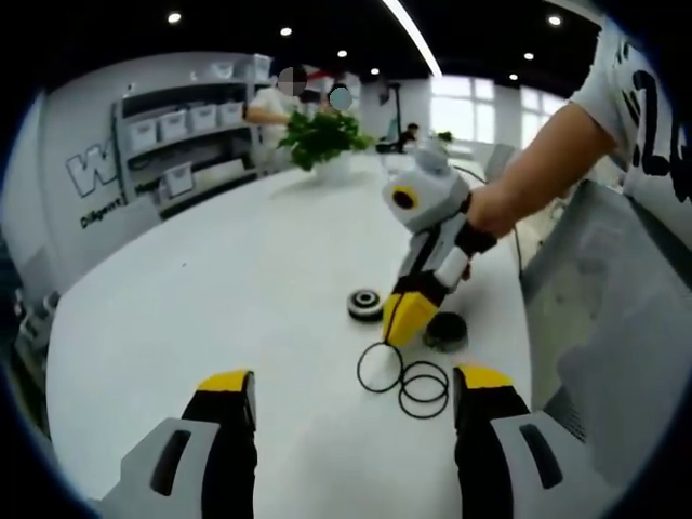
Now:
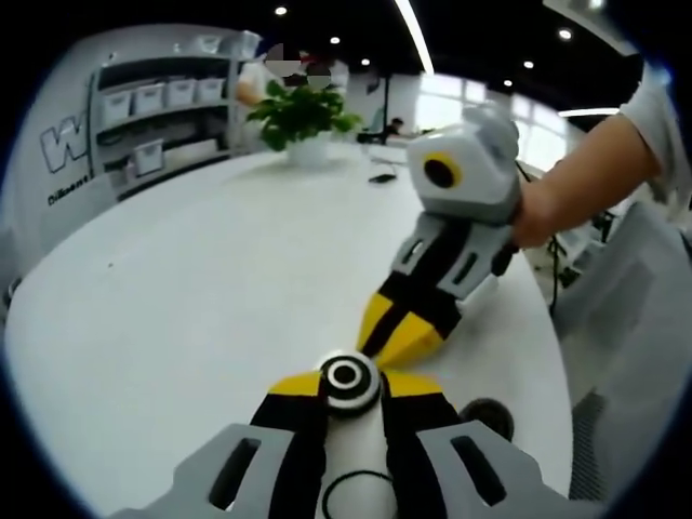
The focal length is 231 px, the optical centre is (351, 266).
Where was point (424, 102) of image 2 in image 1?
[436, 104]
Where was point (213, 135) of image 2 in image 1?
[238, 155]
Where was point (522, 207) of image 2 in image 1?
[471, 201]
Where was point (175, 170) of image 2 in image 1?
[208, 190]
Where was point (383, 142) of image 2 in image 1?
[400, 149]
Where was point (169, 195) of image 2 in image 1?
[216, 212]
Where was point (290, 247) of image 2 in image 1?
[329, 243]
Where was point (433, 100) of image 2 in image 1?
[444, 101]
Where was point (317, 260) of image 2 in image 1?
[349, 250]
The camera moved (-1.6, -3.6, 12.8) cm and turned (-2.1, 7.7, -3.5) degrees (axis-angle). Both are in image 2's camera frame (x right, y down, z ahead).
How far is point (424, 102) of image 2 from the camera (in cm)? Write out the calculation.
Same point in image 1: (436, 104)
Lens distortion: too large to triangulate
Depth: about 358.8 cm
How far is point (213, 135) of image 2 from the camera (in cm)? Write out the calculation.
Same point in image 1: (238, 155)
Lens distortion: too large to triangulate
Depth: about 202.7 cm
